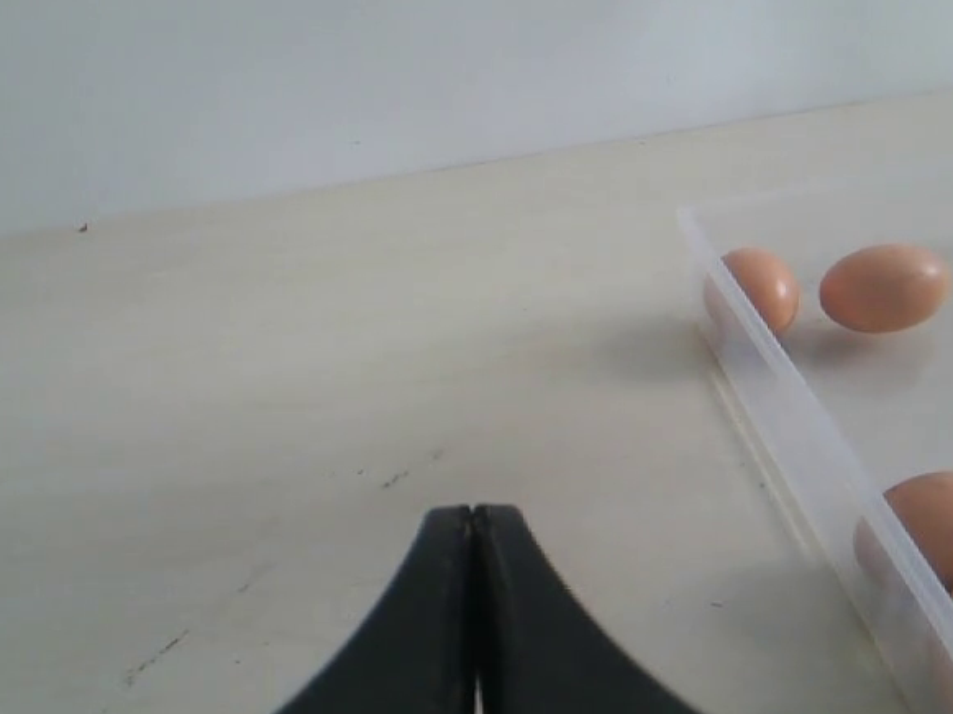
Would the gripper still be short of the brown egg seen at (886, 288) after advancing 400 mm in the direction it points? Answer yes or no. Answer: no
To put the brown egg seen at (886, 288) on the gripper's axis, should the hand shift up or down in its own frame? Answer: down
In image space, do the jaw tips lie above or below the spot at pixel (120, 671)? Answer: above
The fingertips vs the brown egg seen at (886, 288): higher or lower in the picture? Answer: lower
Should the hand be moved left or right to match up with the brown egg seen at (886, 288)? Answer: right
